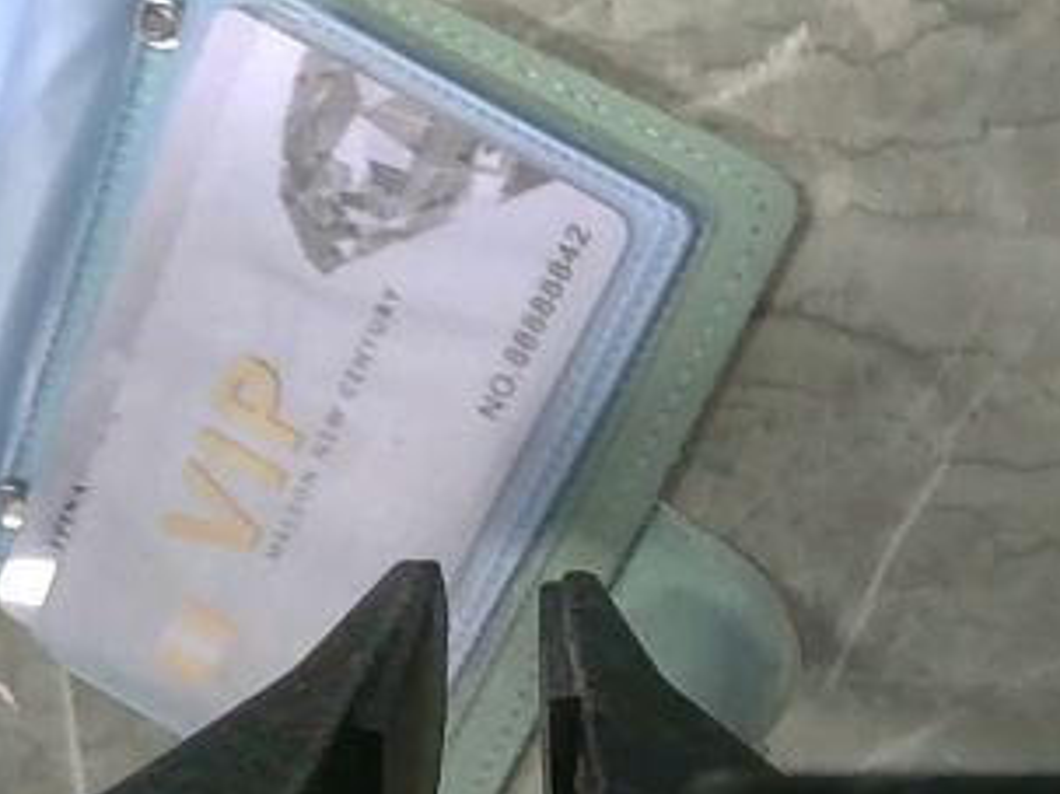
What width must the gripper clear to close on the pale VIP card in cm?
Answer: 5.6 cm
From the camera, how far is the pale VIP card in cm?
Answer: 16.3 cm
